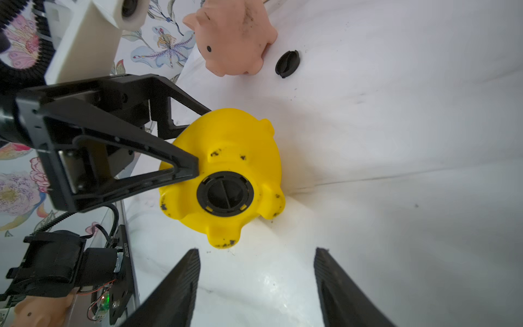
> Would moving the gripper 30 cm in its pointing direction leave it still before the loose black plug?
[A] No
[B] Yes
A
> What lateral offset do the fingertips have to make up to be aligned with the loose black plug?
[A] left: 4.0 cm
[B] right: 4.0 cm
B
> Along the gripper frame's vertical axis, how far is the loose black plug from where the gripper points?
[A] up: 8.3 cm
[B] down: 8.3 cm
A
